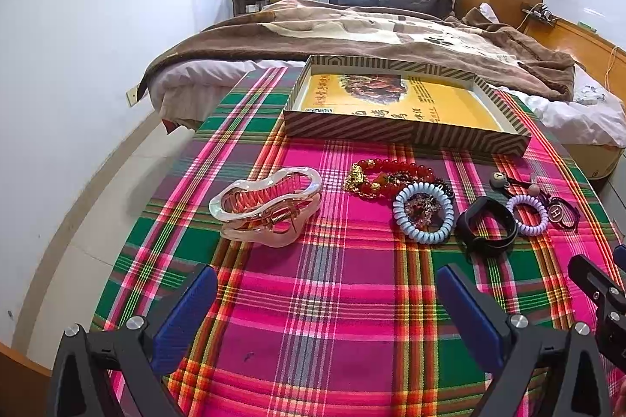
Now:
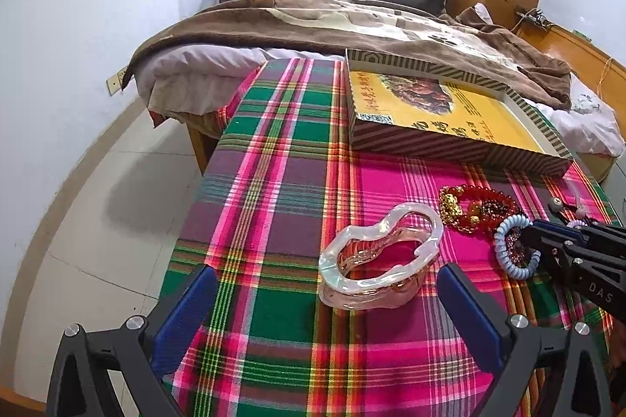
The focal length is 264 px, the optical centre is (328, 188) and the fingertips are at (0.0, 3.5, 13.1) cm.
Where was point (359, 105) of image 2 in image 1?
[306, 101]
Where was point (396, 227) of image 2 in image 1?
[278, 183]
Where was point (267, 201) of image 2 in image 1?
[211, 173]
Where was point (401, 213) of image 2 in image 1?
[284, 173]
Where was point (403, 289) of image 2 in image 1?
[278, 231]
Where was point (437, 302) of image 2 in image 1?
[316, 250]
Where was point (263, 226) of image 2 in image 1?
[203, 189]
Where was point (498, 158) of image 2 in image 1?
[431, 137]
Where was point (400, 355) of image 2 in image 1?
[268, 284]
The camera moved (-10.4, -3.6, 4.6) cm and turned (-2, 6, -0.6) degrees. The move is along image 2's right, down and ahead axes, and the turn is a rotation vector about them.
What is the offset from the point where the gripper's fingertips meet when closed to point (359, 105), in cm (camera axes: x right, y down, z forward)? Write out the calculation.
Match in image 1: (306, 101)
Lens distortion: small
Without the rotation = (306, 101) rotated by (2, -6, 0.6) degrees = (278, 89)
Parallax in x = 278 − 359 = -81 px
Pixels from centre = 278 − 328 = -50 px
Depth = (focal length × move right − pixels from centre × move ahead) ÷ parallax = (264 × (-10.4) − (-50) × 4.6) ÷ (-81) = (-2745.6 − (-230)) ÷ (-81) = -2515.6 ÷ (-81) = 31.1 cm
Right of the camera ≈ 3.8 cm
Down from the camera ≈ -10.2 cm
From the fingertips = (right, down, depth) − fingertips = (3.8, -10.2, 31.1) − (0.0, 3.5, 13.1) = (3.8, -13.7, 18.0) cm
Between the fingers? no
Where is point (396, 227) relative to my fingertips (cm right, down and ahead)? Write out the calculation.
Match in image 1: (278, 183)
Lens distortion: small
Without the rotation = (278, 183) rotated by (2, -6, 0.6) degrees = (249, 173)
Parallax in x = 249 − 396 = -147 px
Pixels from centre = 249 − 328 = -79 px
Depth = (focal length × move right − pixels from centre × move ahead) ÷ parallax = (264 × (-10.4) − (-79) × 4.6) ÷ (-147) = (-2745.6 − (-363.4)) ÷ (-147) = -2382.2 ÷ (-147) = 16.2 cm
Right of the camera = (x − centre x) × depth ÷ focal length = (396 − 328) × 16.2 ÷ 264 = 4.2 cm
Down from the camera = (y − centre y) × depth ÷ focal length = (227 − 188) × 16.2 ÷ 264 = 2.4 cm
From the fingertips = (right, down, depth) − fingertips = (4.2, 2.4, 16.2) − (0.0, 3.5, 13.1) = (4.2, -1.1, 3.1) cm
Between the fingers? no
